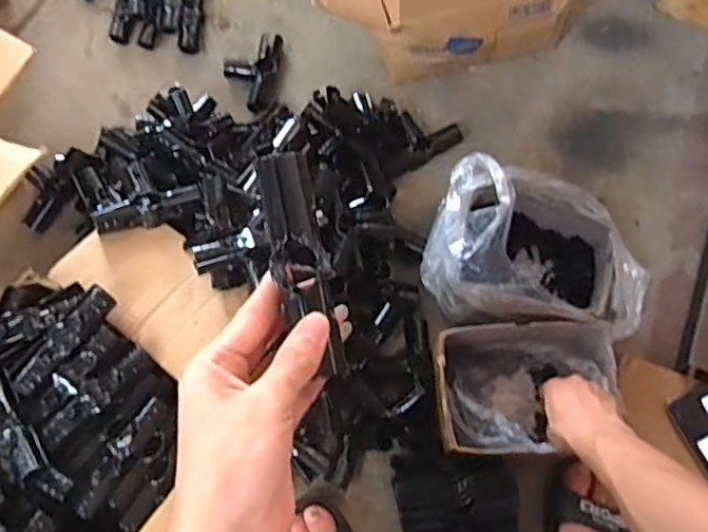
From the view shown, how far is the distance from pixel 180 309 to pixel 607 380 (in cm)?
50.2

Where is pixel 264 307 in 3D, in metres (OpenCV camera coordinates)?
(-0.051, 0.024, 0.367)

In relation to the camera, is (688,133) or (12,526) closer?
(12,526)

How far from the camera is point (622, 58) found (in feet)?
3.296

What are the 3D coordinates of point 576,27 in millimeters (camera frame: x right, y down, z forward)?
(377, -403, 1068)

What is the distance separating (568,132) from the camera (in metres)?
0.993

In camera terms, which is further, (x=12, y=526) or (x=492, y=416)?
(x=492, y=416)

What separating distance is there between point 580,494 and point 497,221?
329mm

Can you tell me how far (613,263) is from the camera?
83.0 centimetres

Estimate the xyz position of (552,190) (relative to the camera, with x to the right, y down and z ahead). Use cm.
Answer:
(26.9, -10.3, 86.3)

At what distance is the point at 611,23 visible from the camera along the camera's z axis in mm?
1077

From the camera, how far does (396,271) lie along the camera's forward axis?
86.0 centimetres

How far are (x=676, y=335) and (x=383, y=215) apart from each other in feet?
1.385

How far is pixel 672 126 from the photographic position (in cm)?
97.8

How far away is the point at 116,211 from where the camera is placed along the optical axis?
0.759m

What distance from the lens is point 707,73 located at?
39.54 inches

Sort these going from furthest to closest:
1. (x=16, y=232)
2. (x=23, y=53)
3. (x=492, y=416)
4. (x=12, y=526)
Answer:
(x=16, y=232)
(x=23, y=53)
(x=492, y=416)
(x=12, y=526)

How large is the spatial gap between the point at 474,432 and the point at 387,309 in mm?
176

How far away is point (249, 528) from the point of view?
0.302 m

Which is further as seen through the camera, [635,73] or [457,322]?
[635,73]

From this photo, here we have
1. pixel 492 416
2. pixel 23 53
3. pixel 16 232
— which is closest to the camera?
pixel 492 416

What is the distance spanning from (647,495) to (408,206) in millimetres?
511

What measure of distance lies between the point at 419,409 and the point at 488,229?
23.7cm
